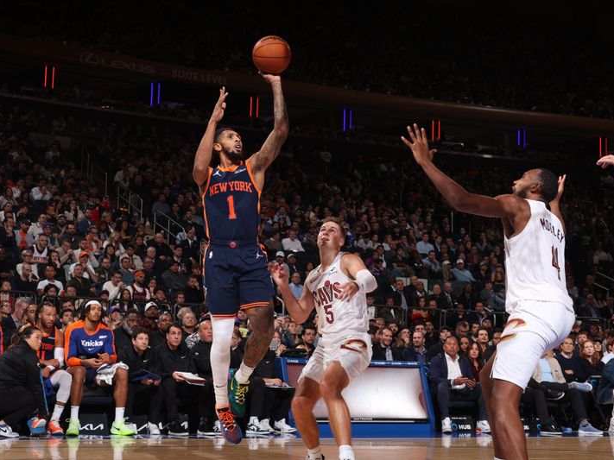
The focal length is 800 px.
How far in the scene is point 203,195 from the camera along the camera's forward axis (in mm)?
7049

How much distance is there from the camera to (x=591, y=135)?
3038 cm

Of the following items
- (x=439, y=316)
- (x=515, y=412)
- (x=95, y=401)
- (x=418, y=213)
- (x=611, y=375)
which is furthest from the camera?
(x=418, y=213)

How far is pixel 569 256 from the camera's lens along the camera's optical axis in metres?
24.3

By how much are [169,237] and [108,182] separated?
332 cm

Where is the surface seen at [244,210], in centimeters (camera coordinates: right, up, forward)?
(-53, 17, 690)

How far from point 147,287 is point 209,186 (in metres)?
7.87

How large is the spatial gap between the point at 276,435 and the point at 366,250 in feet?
30.0

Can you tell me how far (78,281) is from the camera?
44.0 feet

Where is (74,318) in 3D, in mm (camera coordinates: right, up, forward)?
(-3283, -1245, 11340)

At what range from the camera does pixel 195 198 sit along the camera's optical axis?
20.0 m

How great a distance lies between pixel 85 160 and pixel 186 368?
41.7 ft

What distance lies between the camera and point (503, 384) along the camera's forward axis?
4.76 meters

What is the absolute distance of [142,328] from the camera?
35.8ft

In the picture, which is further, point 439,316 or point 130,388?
point 439,316

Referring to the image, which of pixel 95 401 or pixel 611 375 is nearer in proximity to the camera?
pixel 95 401

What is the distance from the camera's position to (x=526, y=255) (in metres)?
5.10

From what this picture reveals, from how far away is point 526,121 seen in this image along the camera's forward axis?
1160 inches

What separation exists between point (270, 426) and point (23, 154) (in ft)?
35.7

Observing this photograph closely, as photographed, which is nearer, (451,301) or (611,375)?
(611,375)

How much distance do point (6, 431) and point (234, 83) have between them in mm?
18135

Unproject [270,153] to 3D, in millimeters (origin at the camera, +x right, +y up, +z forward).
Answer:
(-316, 669, 6998)

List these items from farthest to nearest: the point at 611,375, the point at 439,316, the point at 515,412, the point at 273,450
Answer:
the point at 439,316 → the point at 611,375 → the point at 273,450 → the point at 515,412
